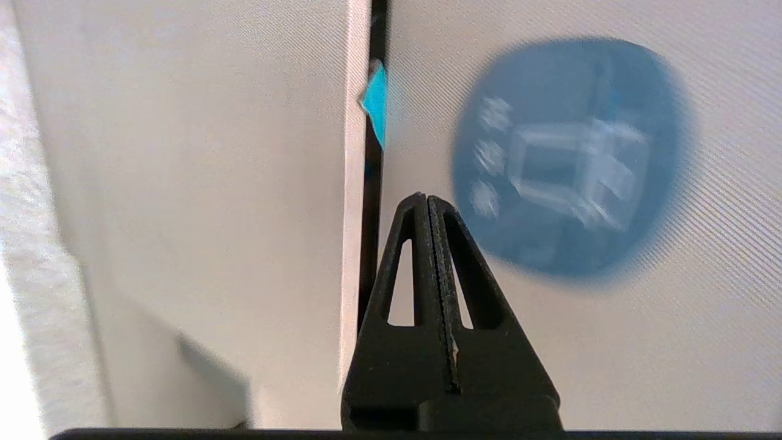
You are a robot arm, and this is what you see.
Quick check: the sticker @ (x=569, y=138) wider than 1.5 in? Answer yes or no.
Yes.
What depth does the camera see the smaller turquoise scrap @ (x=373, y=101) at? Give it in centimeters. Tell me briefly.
The z-distance from the camera to the smaller turquoise scrap @ (x=373, y=101) is 19.7 cm.
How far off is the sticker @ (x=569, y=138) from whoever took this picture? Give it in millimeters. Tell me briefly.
The sticker @ (x=569, y=138) sits 146 mm from the camera.
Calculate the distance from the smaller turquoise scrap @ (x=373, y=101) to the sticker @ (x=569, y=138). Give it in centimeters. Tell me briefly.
The distance of the smaller turquoise scrap @ (x=373, y=101) from the sticker @ (x=569, y=138) is about 9.4 cm.
